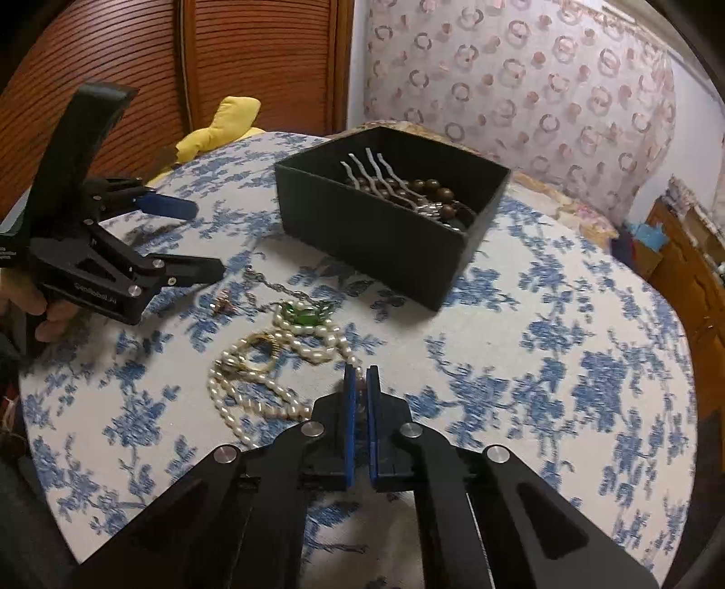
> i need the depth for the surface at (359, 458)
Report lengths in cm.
10.8 cm
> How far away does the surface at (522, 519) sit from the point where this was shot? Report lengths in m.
0.041 m
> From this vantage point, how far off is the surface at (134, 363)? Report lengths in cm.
12.5 cm
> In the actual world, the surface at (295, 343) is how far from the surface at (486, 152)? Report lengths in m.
2.095 m
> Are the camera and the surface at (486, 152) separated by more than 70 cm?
Yes
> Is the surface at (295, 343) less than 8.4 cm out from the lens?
No
